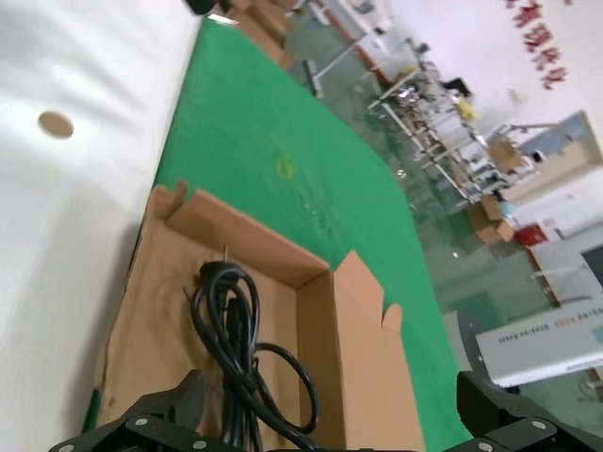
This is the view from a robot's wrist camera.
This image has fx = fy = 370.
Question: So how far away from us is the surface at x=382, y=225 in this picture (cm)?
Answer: Roughly 72.0 centimetres.

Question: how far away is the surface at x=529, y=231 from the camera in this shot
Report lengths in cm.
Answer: Around 596.7 centimetres.

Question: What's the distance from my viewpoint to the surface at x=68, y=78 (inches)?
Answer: Close to 13.6 inches.

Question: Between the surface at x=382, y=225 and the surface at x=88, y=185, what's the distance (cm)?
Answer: That's roughly 53.3 centimetres.

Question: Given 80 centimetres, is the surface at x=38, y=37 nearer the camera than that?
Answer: Yes.

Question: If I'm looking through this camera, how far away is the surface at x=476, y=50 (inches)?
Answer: Roughly 174.2 inches from the viewpoint.

